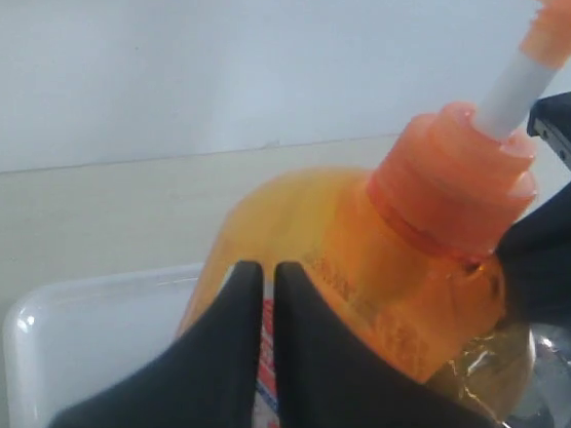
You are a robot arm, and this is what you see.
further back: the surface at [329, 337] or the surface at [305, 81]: The surface at [305, 81].
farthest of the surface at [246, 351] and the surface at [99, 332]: The surface at [99, 332].
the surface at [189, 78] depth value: 418 millimetres.
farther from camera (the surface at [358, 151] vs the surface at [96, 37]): The surface at [358, 151].
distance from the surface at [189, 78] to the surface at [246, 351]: 372 millimetres.
